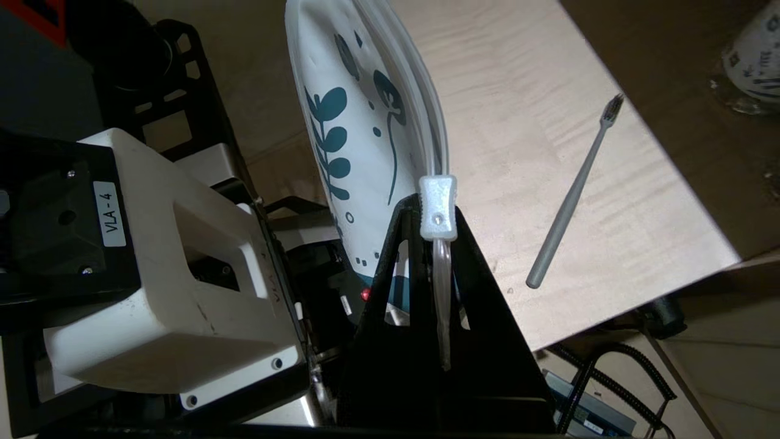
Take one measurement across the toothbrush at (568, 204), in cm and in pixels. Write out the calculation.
Physical size ≈ 17.8 cm
Edges: (530, 288), (619, 94)
Size in the image = √((619 - 530)² + (288 - 94)²) = 213 px
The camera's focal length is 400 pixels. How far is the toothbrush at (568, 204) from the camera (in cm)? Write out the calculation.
Depth = focal length × physical size / size in the image = 400 × 17.8 / 213 = 33.4 cm
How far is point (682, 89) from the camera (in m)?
0.331
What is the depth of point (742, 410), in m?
0.738
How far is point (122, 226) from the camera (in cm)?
21.1
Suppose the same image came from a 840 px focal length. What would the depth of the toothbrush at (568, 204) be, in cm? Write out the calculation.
Depth = focal length × physical size / size in the image = 840 × 17.8 / 213 = 70.2 cm
